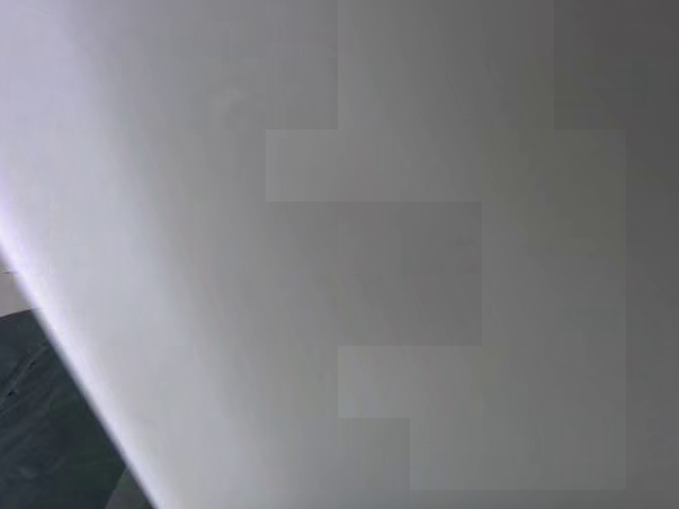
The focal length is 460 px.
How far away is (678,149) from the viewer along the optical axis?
0.035 meters

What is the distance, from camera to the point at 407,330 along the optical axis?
4.1cm

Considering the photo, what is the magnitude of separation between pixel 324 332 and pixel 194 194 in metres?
0.018

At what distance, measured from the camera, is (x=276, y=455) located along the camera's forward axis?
0.279 feet

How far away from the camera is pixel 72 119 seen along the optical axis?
1.65 inches

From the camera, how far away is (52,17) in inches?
1.41

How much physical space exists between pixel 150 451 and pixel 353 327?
2.22 inches

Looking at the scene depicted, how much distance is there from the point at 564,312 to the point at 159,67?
0.061 metres

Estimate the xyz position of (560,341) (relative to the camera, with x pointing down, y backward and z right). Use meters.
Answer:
(0.008, -0.040, 0.019)

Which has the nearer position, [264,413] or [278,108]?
[278,108]

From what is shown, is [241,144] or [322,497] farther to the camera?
[322,497]

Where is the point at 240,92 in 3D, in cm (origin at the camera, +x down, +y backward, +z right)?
(-2.3, -6.4, -1.4)

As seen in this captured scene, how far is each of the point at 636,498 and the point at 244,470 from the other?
66mm

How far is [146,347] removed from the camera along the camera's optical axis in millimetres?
84

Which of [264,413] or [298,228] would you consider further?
[264,413]

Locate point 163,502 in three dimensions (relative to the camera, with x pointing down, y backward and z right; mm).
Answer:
(43, -78, -30)

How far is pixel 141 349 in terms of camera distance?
84 millimetres

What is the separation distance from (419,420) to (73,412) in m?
0.056

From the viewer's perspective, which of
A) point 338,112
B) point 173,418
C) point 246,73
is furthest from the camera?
point 173,418

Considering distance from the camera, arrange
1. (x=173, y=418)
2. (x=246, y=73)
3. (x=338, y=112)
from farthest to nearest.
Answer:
(x=173, y=418) → (x=246, y=73) → (x=338, y=112)

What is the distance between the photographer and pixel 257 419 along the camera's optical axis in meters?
0.083

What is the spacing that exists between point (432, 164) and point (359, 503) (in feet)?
0.121

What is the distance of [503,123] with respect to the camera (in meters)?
0.034
